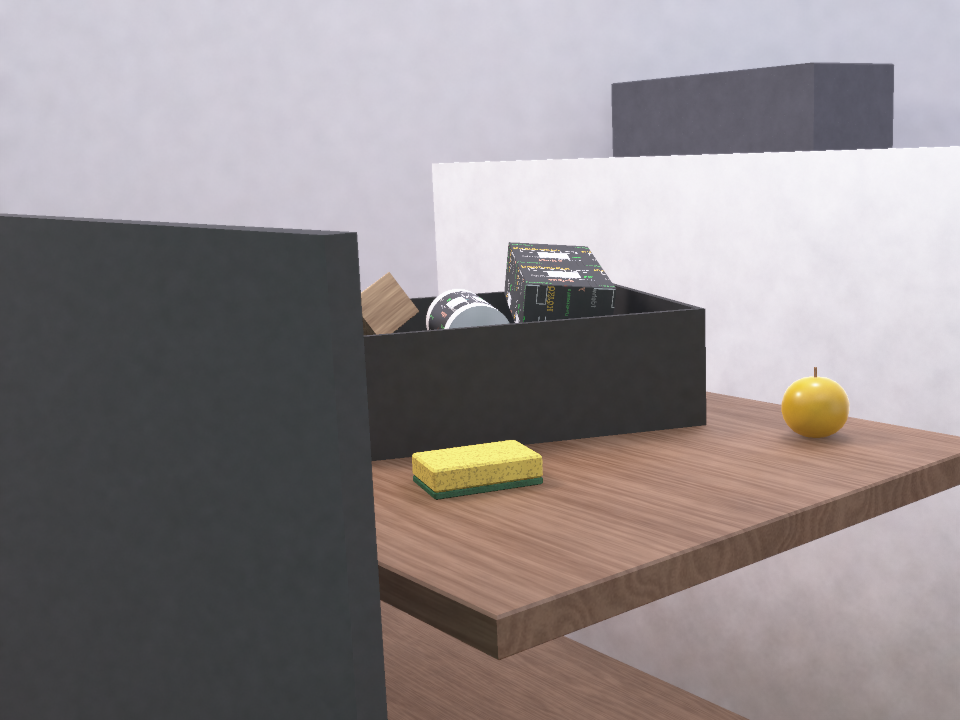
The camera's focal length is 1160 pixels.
**What's the depth to the box at (556,283) (cm)?**
117.4

**Find the real distance, not the image one, between the sponge at (476,469) and pixel (589,282). In cm, please.**
29.5

**Answer this for the image: the sponge at (476,469) closer to the camera than pixel (589,282)?**
yes

**What distance separates pixel (674,331) from the camera (cm)?**
115.7

**Is pixel (478,330) more in the foreground than pixel (652,297)?**
yes

**Depth reading at pixel (783,406) (cm)?**
111.1

**Could you estimate how far pixel (865,447) is from the camera (cm)?**
107.2

